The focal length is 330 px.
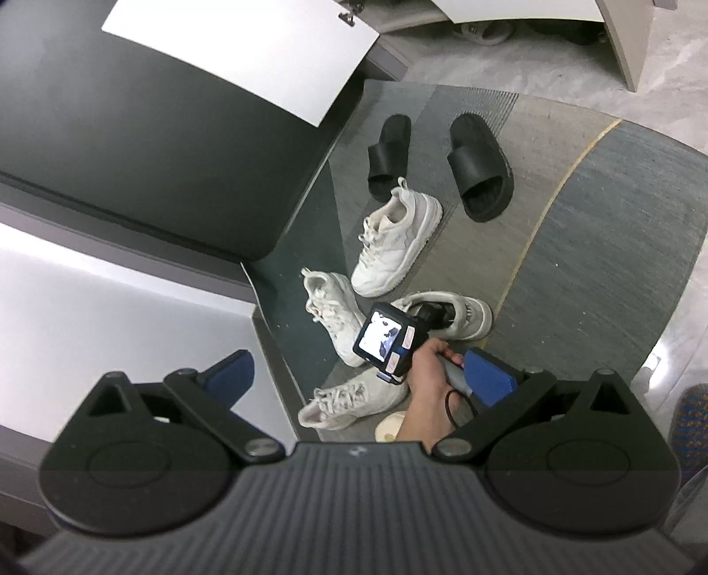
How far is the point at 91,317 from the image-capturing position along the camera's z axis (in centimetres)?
69.9

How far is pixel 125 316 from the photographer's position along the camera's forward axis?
799 mm

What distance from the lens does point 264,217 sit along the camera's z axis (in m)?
1.24

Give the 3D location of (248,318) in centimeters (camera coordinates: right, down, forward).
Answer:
(-41.6, 16.2, 119.9)

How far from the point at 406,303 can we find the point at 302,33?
0.83 metres

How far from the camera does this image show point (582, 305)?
17.07 inches

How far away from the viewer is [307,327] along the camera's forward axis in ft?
3.27

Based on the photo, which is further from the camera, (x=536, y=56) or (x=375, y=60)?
(x=375, y=60)

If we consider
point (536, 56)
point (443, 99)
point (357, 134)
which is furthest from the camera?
point (357, 134)

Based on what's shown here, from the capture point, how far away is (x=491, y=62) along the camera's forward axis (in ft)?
2.29

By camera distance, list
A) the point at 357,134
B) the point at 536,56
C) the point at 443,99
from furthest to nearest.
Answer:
the point at 357,134 → the point at 443,99 → the point at 536,56

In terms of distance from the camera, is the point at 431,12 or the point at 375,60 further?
the point at 375,60

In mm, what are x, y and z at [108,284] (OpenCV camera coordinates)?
(-820, 28, 856)

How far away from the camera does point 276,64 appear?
0.81 metres

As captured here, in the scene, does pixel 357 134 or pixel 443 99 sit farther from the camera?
pixel 357 134

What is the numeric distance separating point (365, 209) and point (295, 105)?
39.5cm

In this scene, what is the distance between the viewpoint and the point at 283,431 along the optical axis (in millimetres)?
795

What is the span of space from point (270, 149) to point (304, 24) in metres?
0.48

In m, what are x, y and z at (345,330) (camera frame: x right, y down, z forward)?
(-0.030, 0.125, 0.759)

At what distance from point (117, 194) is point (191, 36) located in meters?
0.62

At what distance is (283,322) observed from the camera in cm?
111.9

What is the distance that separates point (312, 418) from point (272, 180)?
857 mm

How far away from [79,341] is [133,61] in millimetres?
883
